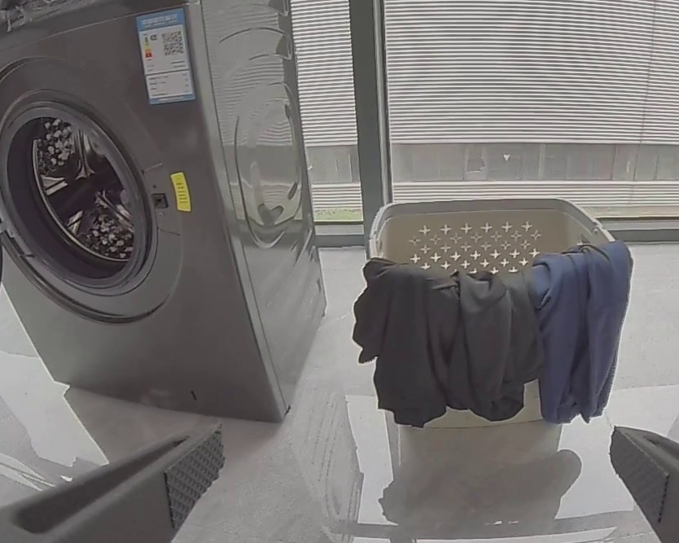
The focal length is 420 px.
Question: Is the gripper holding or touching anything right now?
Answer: No, the gripper's jaws are open and not holding anything.

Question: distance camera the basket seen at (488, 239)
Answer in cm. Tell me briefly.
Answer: Approximately 78.0 cm.

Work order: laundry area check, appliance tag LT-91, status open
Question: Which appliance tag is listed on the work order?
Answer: LT-91

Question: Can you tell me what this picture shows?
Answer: A grey front-loading washing machine with its door open stands beside a light-coloured basket with dark and blue clothes draped over its rim, in front of large windows, with an open gripper in the foreground.

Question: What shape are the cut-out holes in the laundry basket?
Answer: Small crosses or four-pointed stars

